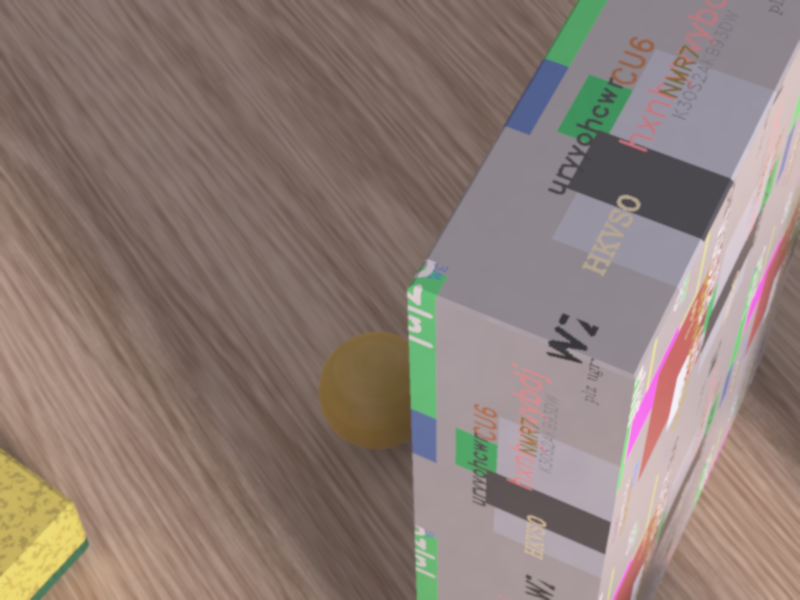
Q: distance between the surface at (96, 517) and the ball at pixel (368, 390)?
=> 0.111 metres
camera to the ball at pixel (368, 390) distance pls
=> 0.638 metres
does the surface at (543, 32) sit further than 0.3 metres away from the lens
=> yes
what depth is the surface at (405, 465) at
=> 0.666 metres
What's the z-distance of the surface at (682, 496) from the camera?
=> 0.589 metres
Q: distance between the surface at (514, 336) and the surface at (576, 451)?
=> 0.041 metres
